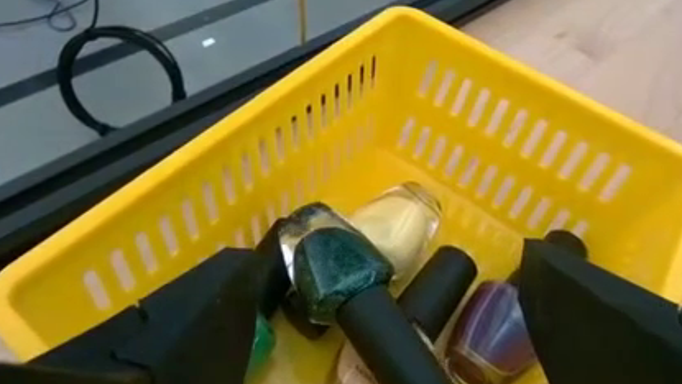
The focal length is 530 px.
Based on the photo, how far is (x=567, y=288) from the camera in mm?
87

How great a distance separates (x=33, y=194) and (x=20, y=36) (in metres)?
1.606

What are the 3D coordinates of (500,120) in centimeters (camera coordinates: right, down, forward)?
(5.3, -2.4, 17.8)

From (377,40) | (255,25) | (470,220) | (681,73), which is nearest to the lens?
(377,40)

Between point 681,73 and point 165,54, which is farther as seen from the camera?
point 165,54

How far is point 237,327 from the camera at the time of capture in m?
0.089

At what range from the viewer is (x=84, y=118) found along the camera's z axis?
1.243 metres

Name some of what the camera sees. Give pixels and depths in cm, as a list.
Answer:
- yellow tray (498, 110): 17.6 cm
- yellow basket (529, 133): 17.4 cm

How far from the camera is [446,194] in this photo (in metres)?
0.203

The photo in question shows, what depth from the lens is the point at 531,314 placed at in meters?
0.101

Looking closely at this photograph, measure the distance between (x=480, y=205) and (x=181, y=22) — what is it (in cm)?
158.2

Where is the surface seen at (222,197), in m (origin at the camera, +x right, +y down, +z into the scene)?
(-0.033, 0.001, 0.146)

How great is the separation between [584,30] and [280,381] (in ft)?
0.827

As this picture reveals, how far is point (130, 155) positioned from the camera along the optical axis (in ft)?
0.584

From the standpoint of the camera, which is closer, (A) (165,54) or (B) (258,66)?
(B) (258,66)

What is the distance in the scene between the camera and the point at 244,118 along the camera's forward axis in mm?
139

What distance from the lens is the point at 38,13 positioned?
1.543m

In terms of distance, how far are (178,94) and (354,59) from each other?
3.806 feet
